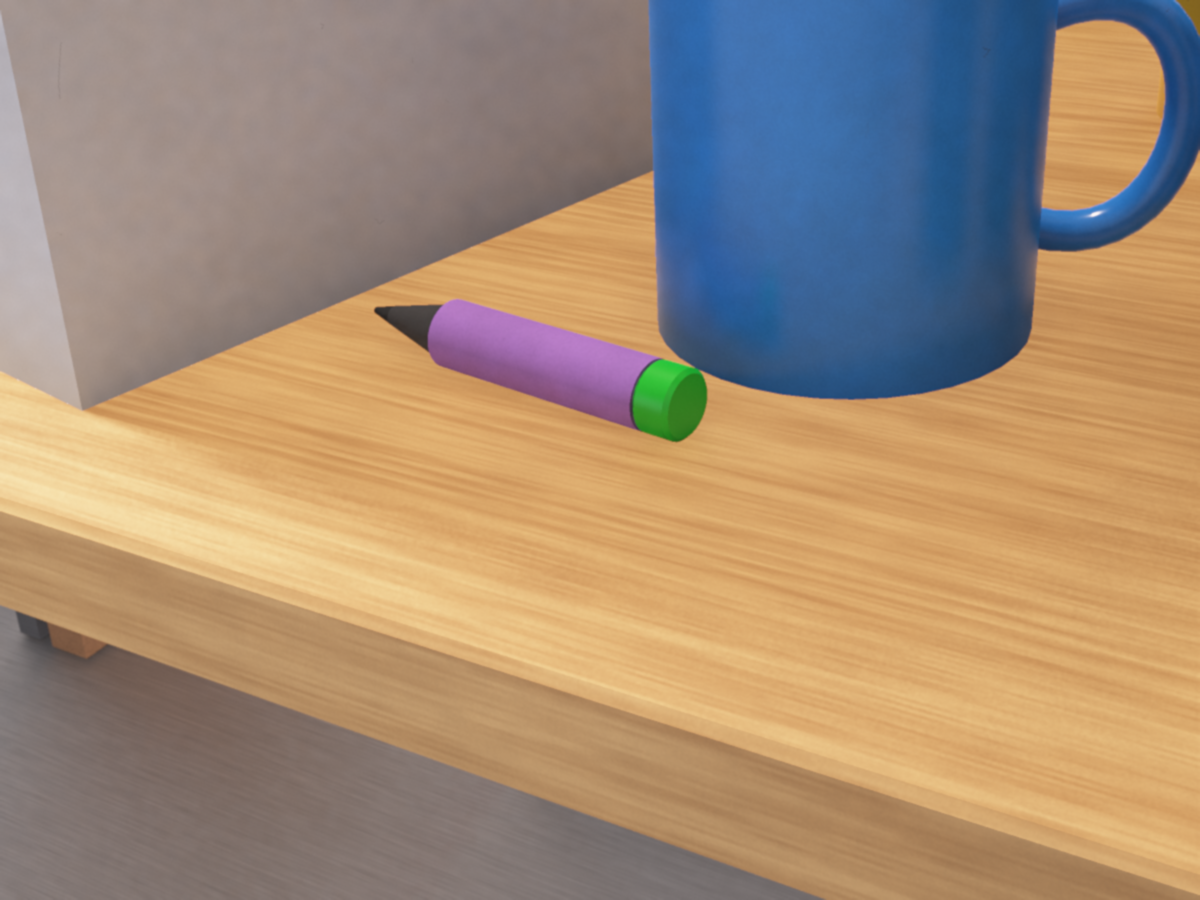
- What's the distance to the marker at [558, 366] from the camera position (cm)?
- 38.3 centimeters
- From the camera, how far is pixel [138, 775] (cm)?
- 172.8 centimeters
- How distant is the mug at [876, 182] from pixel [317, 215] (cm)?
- 14.9 centimeters
